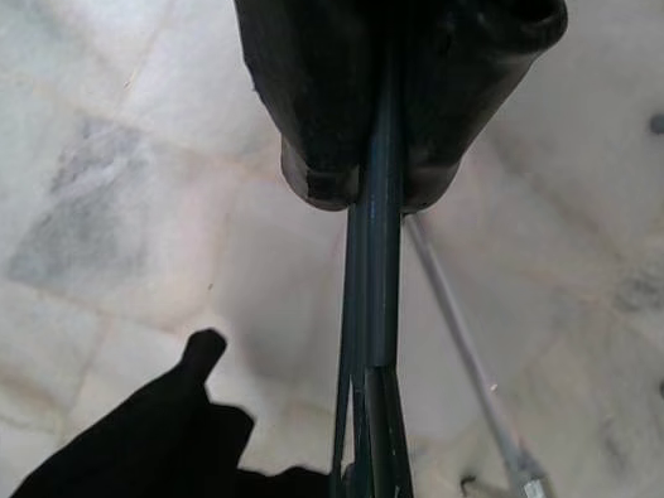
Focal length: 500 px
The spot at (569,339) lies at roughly 694 millimetres from the camera.
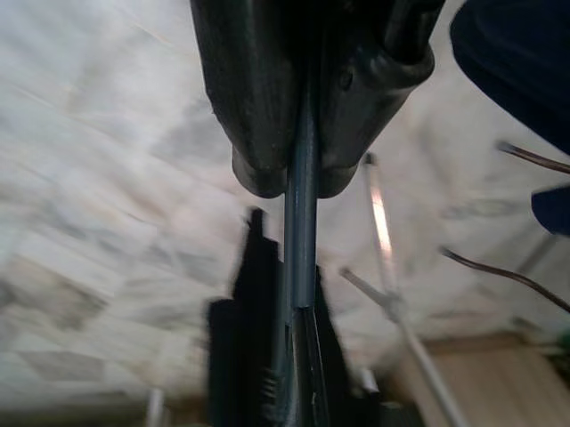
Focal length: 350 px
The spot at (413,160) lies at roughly 883 millimetres from the camera.
